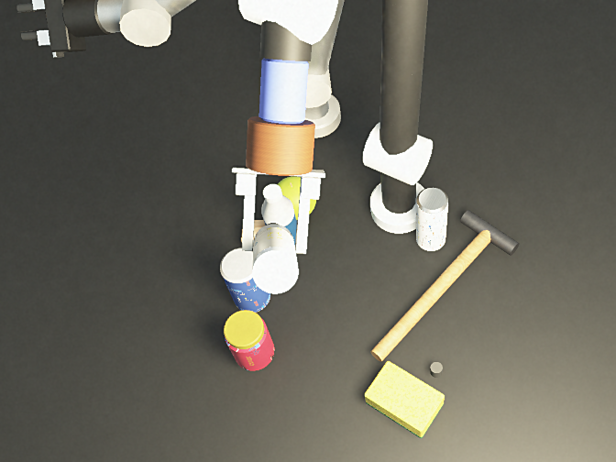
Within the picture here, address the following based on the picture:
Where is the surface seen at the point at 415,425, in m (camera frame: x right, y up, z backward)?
(0.165, -0.299, -1.142)

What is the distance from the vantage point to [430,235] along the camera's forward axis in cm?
129.2

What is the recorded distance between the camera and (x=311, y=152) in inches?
36.36

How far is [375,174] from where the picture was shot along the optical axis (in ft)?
4.744

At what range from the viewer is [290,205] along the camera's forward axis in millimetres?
1279

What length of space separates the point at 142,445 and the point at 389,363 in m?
0.420

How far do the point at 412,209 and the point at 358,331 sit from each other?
246mm

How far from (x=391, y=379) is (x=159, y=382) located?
1.292ft

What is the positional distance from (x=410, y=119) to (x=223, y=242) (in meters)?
0.452

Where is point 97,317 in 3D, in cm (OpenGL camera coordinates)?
(-37.6, -15.5, -135.4)

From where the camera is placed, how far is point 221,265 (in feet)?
4.065

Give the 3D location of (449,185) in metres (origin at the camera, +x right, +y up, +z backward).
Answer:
(0.269, 0.086, -1.412)

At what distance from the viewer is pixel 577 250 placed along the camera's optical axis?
51.50 inches

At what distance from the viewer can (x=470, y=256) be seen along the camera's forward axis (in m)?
1.302

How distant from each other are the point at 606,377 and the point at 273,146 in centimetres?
68.5

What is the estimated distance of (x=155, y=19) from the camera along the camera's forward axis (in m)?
1.159

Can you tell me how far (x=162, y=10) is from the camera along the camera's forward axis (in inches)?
45.65

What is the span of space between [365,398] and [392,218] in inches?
13.20
